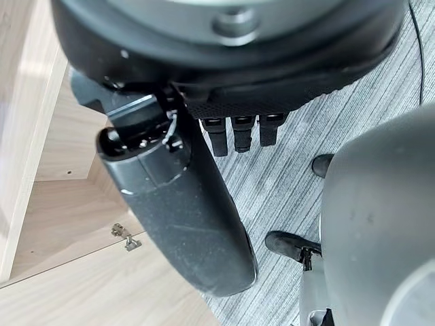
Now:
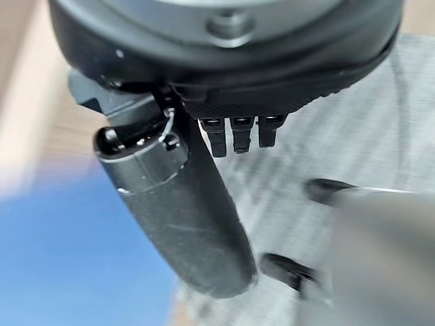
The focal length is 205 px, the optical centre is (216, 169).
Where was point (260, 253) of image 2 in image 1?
[267, 232]
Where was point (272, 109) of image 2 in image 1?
on the gripper
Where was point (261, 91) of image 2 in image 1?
on the gripper
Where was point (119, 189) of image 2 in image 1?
on the gripper
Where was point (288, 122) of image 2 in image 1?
hidden
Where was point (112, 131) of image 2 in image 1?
on the gripper
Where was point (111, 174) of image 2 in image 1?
on the gripper
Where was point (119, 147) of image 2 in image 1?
on the gripper
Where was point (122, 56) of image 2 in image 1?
on the gripper
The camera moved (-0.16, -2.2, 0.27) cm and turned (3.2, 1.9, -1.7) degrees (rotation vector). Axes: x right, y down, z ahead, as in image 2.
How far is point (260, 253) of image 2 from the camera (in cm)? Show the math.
In image 1: (267, 232)
Lens distortion: small
Corrected for the turn = (267, 232) rotated by (-3.2, -1.9, 1.7) degrees = (259, 246)
Disparity in y = 246 − 253 = -7 px, too small to triangulate
Depth by eye ≈ 55.4 cm
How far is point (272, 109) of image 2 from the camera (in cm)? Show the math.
In image 1: it moves with the camera, so can't triangulate
Depth by eye ≈ 7.0 cm
